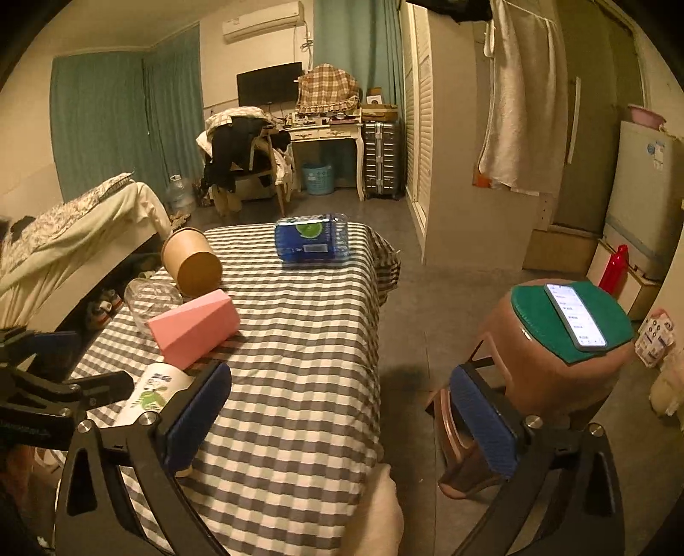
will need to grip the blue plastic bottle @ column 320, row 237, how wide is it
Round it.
7 centimetres

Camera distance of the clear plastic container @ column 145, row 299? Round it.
34 centimetres

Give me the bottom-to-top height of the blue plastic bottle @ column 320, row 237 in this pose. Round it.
6 centimetres

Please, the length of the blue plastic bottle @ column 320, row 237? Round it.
11 centimetres

